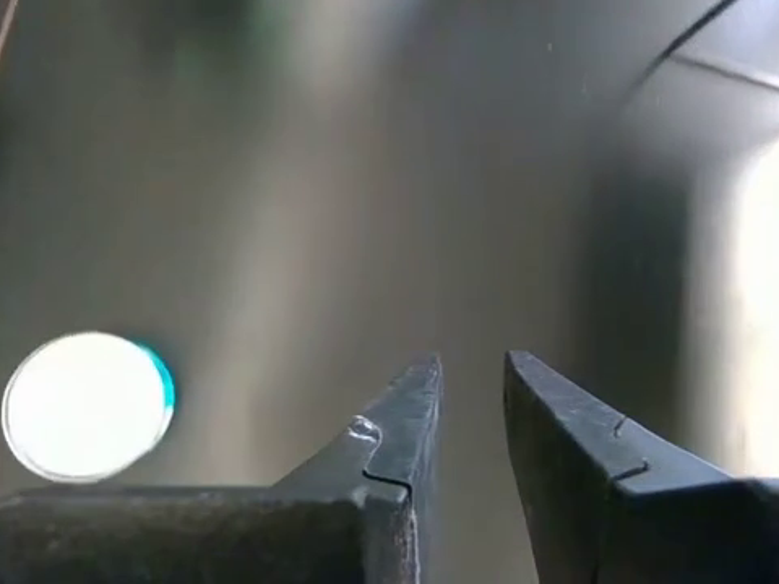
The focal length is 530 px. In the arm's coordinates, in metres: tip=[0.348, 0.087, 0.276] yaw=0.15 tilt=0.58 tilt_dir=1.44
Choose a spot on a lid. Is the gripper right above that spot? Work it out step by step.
Lid: pixel (90, 398)
Spot straight below the gripper: (379, 389)
Gap right in the image ≈ -0.175 m
Gap up in the image ≈ -0.006 m
Image right, in the arm's axes = (cos(yaw), sin(yaw)) = (cos(0.15), sin(0.15)) = (0.989, 0.149)
Image up, in the arm's axes = (-sin(yaw), cos(yaw)) = (-0.149, 0.989)
Move = gap right * image right + gap up * image up = -0.175 * (0.989, 0.149) + (-0.006) * (-0.149, 0.989) = (-0.172, -0.032) m
New position = tip + move = (0.348, 0.087) + (-0.172, -0.032) = (0.176, 0.055) m
Distance to move = sqrt((-0.172)^2 + (-0.032)^2) = 0.175 m
Lined up (within 0.02 m)? 0.175 >= 0.02, so no
